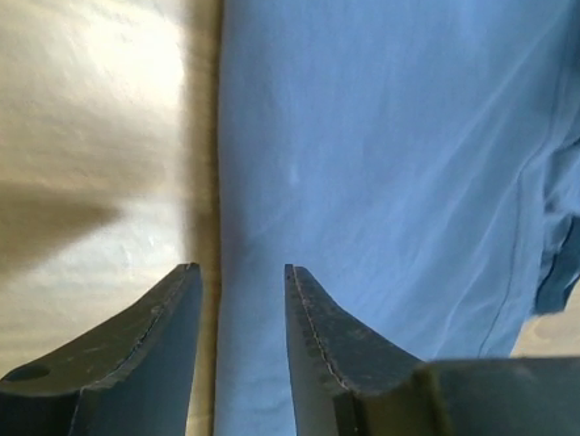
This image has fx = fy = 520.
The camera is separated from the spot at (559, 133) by 0.267 meters.
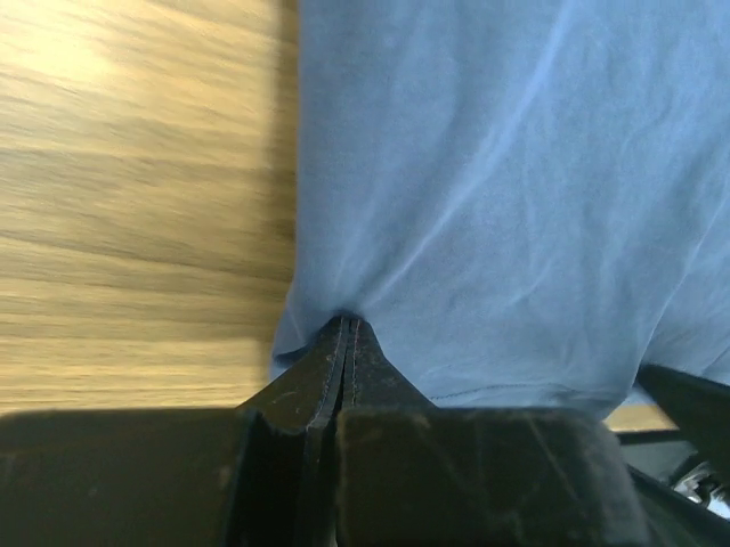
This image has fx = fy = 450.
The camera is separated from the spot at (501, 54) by 0.108 meters.
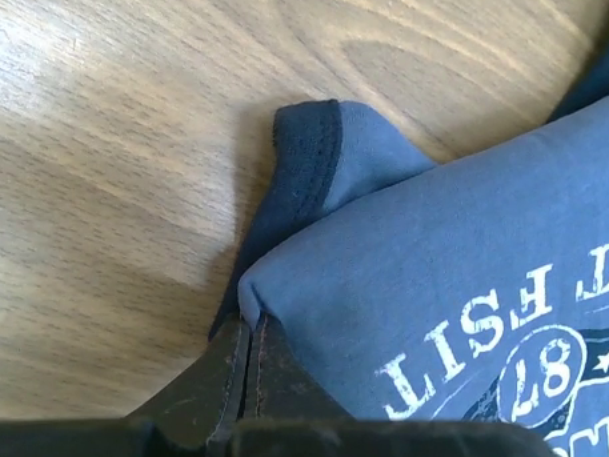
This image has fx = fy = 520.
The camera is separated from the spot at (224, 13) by 0.136 meters.
